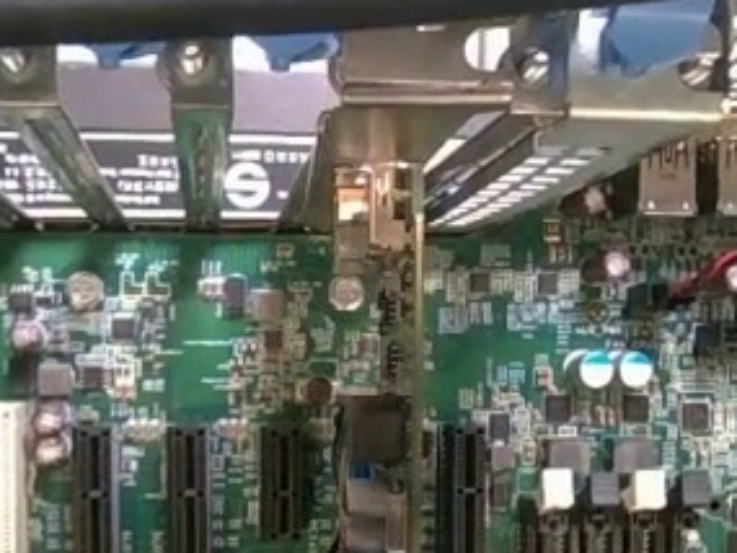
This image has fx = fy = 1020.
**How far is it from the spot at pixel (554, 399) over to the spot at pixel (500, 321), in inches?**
~0.9in

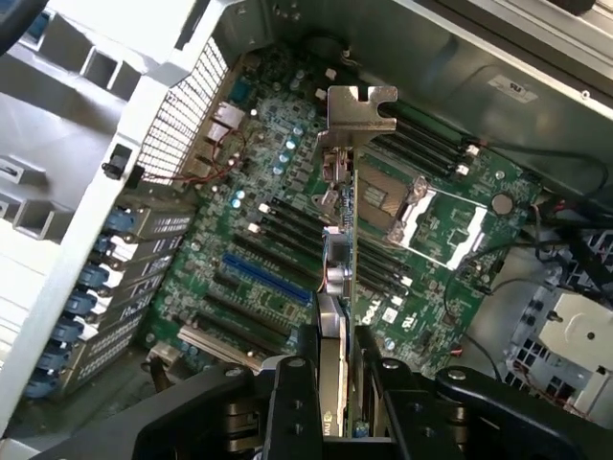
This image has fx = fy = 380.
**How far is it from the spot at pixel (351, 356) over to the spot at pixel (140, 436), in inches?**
~3.3in

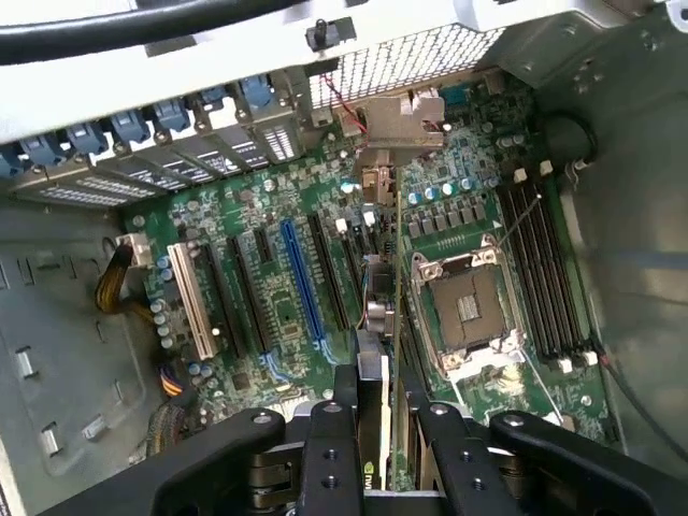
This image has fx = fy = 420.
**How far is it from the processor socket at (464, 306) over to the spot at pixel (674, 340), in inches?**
~5.1in

